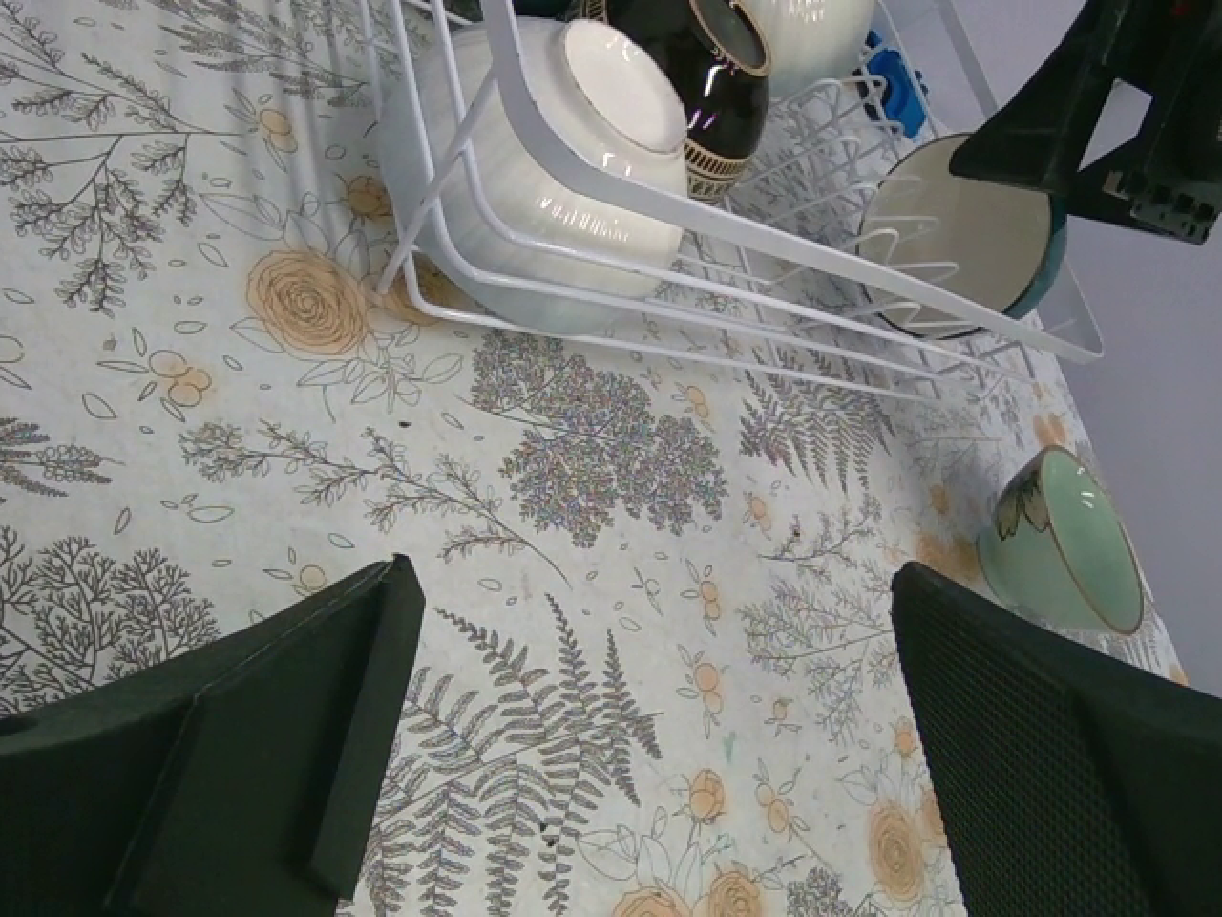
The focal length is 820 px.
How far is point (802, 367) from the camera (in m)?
0.465
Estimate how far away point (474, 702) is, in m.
0.254
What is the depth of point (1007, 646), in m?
0.099
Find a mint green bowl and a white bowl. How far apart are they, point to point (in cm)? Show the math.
Mint green bowl: at (1053, 545), depth ≈ 45.8 cm
White bowl: at (608, 104), depth ≈ 26.3 cm
Offset in the image plane ≈ 28.6 cm
Depth offset = 45.8 - 26.3 = 19.5 cm
Straight-line distance = √(offset in the image plane² + depth offset²) = √(28.6² + 19.5²) = 34.6 cm
